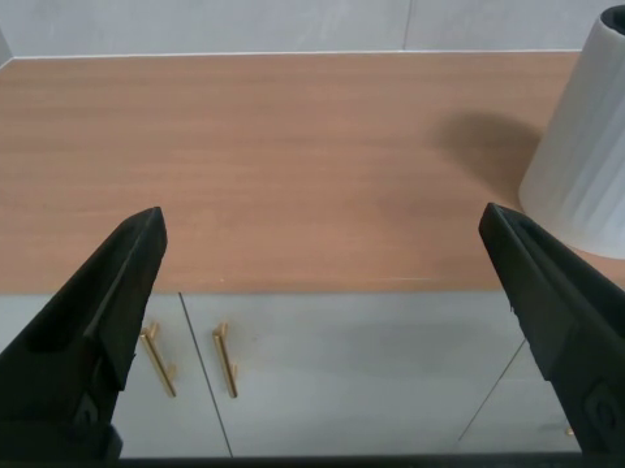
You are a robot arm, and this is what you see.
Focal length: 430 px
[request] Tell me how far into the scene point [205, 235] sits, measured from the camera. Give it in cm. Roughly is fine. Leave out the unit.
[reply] 46
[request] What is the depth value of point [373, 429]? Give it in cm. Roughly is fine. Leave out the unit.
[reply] 77
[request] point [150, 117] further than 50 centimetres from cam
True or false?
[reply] True.
